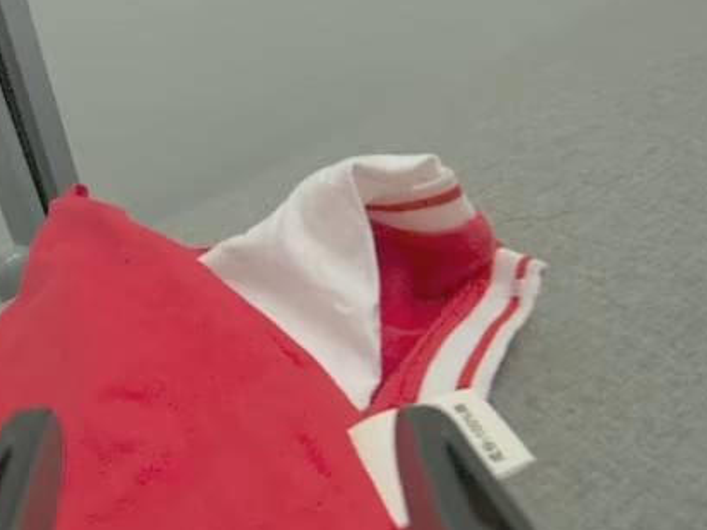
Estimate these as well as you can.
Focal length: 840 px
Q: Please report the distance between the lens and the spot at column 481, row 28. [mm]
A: 848 mm
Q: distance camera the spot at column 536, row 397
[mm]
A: 234 mm
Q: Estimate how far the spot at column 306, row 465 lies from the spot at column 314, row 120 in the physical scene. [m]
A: 0.581 m
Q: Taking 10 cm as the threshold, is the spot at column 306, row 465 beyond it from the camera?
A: yes
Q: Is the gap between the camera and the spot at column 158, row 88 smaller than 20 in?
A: no
